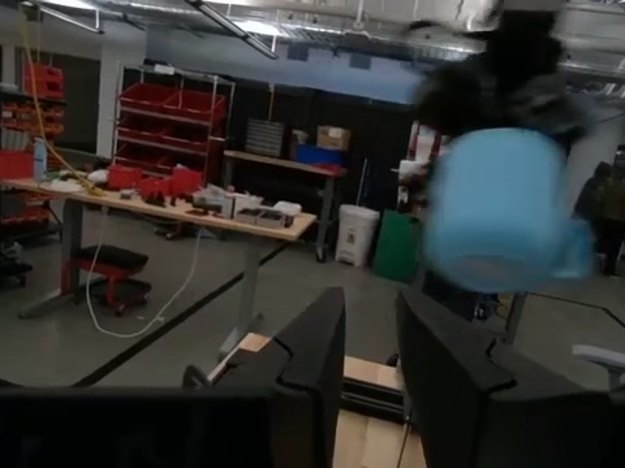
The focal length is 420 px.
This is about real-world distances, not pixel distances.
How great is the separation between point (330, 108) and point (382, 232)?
1564mm

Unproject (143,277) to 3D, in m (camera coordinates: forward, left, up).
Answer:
(3.342, 1.298, -0.337)

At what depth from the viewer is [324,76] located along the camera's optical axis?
505.6cm

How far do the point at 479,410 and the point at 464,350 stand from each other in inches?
0.47

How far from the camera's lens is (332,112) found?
4697 millimetres

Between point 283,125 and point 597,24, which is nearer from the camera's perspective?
point 597,24

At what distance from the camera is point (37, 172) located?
2.447 metres

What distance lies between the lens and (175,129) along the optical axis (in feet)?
15.186

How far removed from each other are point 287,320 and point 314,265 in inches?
55.16

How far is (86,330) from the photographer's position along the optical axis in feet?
8.026

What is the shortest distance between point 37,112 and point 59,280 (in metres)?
1.127

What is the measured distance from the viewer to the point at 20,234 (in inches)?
123.20

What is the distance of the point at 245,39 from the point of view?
5.214 m

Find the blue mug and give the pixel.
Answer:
[492,207]

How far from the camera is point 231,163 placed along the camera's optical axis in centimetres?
471.0

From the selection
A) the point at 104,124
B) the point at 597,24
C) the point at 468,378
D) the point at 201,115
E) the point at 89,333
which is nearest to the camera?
the point at 468,378

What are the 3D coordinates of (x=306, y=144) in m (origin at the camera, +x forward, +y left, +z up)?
(4.615, 0.056, 0.970)

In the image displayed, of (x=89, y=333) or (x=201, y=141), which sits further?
(x=201, y=141)
